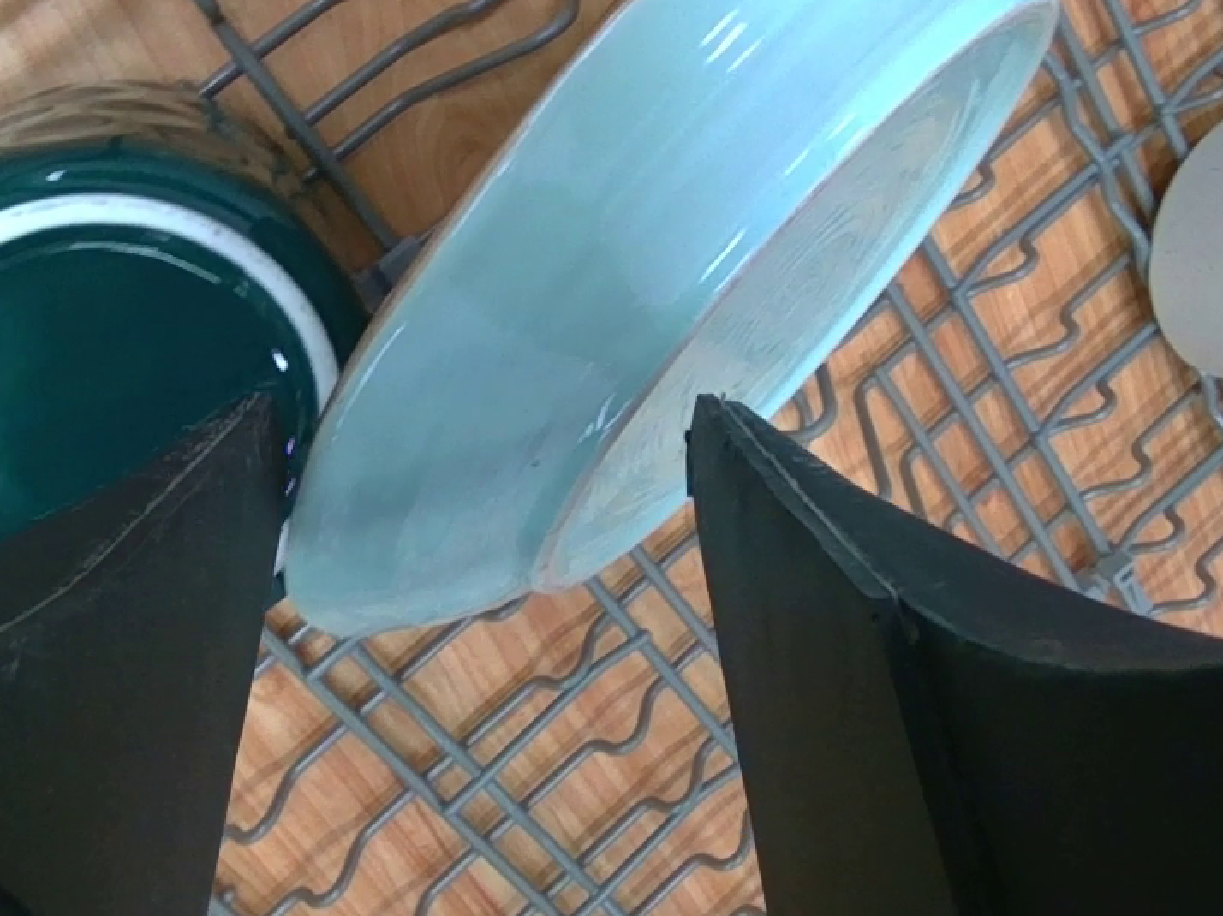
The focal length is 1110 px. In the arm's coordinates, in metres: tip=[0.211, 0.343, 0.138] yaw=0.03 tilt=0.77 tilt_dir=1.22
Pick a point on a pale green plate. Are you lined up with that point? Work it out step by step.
Pale green plate: pixel (699, 148)
Spot straight below the gripper: (488, 422)
Gap right in the picture ≈ 0.016 m
Gap up in the picture ≈ 0.038 m
Picture right, in the arm's axes = (cos(yaw), sin(yaw)) = (cos(0.03), sin(0.03)) = (1.000, 0.030)
Picture up, in the arm's axes = (-sin(yaw), cos(yaw)) = (-0.030, 1.000)
Move = gap right · picture right + gap up · picture up = 0.016 · (1.000, 0.030) + 0.038 · (-0.030, 1.000) = (0.015, 0.038) m
Goal = tip + move = (0.211, 0.343) + (0.015, 0.038) = (0.226, 0.381) m
Length of the move = √(0.015² + 0.038²) = 0.041 m
Lined up (within 0.02 m)? 0.041 ≥ 0.02, so no
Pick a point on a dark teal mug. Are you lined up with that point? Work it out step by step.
Dark teal mug: pixel (53, 363)
Spot straight below the gripper: (488, 422)
Gap right in the picture ≈ -0.055 m
Gap up in the picture ≈ 0.007 m
Picture right, in the arm's axes = (cos(yaw), sin(yaw)) = (cos(0.03), sin(0.03)) = (1.000, 0.030)
Picture up, in the arm's axes = (-sin(yaw), cos(yaw)) = (-0.030, 1.000)
Move = gap right · picture right + gap up · picture up = -0.055 · (1.000, 0.030) + 0.007 · (-0.030, 1.000) = (-0.055, 0.005) m
Goal = tip + move = (0.211, 0.343) + (-0.055, 0.005) = (0.156, 0.348) m
Length of the move = √((-0.055)² + 0.005²) = 0.055 m
Lined up (within 0.02 m)? 0.055 ≥ 0.02, so no
